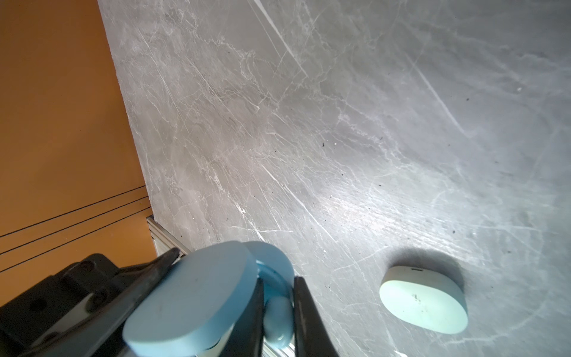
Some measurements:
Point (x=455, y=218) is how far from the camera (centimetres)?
15.1 centimetres.
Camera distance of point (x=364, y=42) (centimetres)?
15.3 centimetres.
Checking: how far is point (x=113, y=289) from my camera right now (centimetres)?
11.7 centimetres.
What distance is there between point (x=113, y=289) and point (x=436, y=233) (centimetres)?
23.0 centimetres.
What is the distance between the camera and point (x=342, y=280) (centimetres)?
23.5 centimetres.
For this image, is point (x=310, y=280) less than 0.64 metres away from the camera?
Yes.
